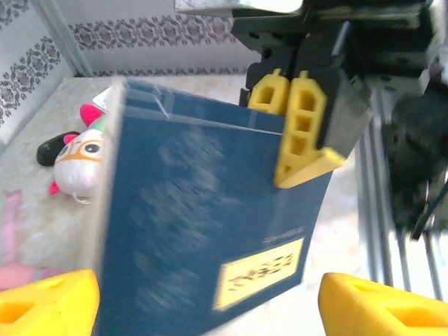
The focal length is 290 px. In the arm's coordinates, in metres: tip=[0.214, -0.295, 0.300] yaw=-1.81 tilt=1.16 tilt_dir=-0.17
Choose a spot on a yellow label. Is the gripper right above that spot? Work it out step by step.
Yellow label: pixel (259, 278)
Going straight down, the gripper lands: below the image
Gap right in the image ~ 0.018 m
Gap up in the image ~ 0.043 m
Image right, in the arm's axes = (cos(yaw), sin(yaw)) = (cos(-1.81), sin(-1.81)) = (-0.237, -0.972)
Image up, in the arm's axes = (-sin(yaw), cos(yaw)) = (0.972, -0.237)
Move = gap right * image right + gap up * image up = 0.018 * (-0.237, -0.972) + 0.043 * (0.972, -0.237) = (0.038, -0.028) m
Goal = tip + move = (0.214, -0.295) + (0.038, -0.028) = (0.252, -0.323) m
Length of the move = sqrt(0.038**2 + (-0.028)**2) = 0.047 m
Lined up (within 0.02 m)? 0.047 >= 0.02, so no
